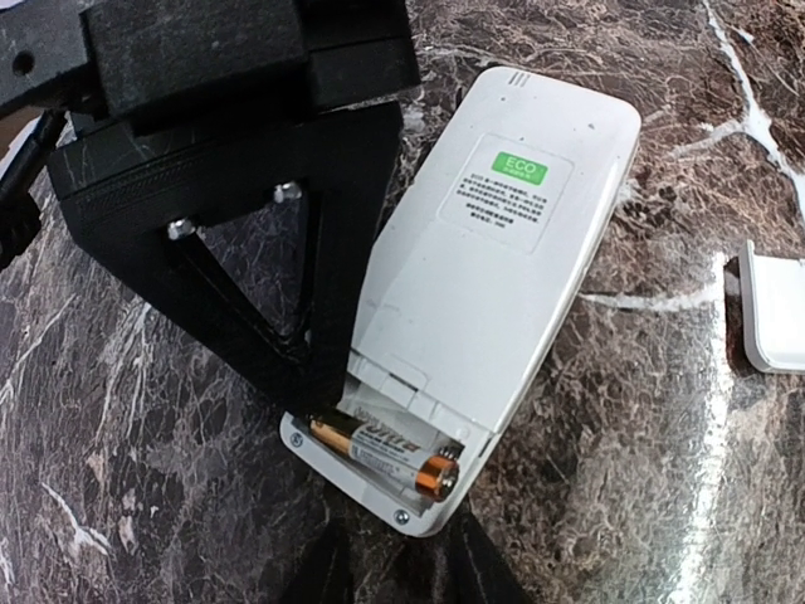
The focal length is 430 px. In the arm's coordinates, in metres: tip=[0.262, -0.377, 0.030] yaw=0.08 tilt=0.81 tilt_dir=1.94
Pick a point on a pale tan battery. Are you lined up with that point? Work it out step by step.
Pale tan battery: at (423, 471)
Spot straight below the gripper: (408, 528)
Gap right in the picture ≈ 0.005 m
Gap up in the picture ≈ 0.015 m
Picture right, in the arm's axes = (cos(yaw), sin(yaw)) = (cos(0.08), sin(0.08)) = (0.997, 0.080)
Picture up, in the arm's axes = (-sin(yaw), cos(yaw)) = (-0.080, 0.997)
Move = gap right × picture right + gap up × picture up = 0.005 × (0.997, 0.080) + 0.015 × (-0.080, 0.997) = (0.004, 0.015) m
Goal = tip + move = (0.262, -0.377) + (0.004, 0.015) = (0.266, -0.362) m
Length of the move = √(0.004² + 0.015²) = 0.016 m
Lined up (within 0.02 m)? 0.016 < 0.02, so yes
